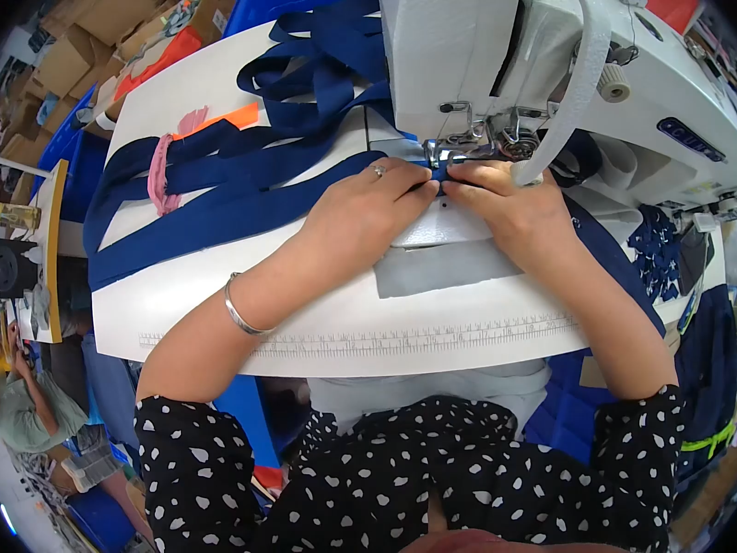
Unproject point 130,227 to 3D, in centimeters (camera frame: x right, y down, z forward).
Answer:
(-33.8, -6.9, 29.0)

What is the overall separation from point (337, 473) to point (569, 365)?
674mm

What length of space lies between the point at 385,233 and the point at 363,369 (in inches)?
5.34

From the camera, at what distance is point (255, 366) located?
0.276 metres

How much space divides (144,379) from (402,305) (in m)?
0.280

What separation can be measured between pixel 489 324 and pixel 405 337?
8.3cm

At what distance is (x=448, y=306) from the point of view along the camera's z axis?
0.842 ft

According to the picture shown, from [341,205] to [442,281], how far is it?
116 mm

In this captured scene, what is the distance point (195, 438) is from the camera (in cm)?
18.2

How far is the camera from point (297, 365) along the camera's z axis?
10.71 inches

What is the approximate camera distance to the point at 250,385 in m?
0.531

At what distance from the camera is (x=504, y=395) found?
0.367 m

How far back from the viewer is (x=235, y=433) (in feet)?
0.758

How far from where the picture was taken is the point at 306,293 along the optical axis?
0.229 meters

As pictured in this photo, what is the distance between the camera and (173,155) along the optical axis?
259 mm

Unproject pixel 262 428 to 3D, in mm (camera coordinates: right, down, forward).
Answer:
(-232, 332, 521)

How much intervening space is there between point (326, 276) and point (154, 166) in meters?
0.256

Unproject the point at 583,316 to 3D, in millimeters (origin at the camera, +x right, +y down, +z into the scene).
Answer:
(204, 38, 209)
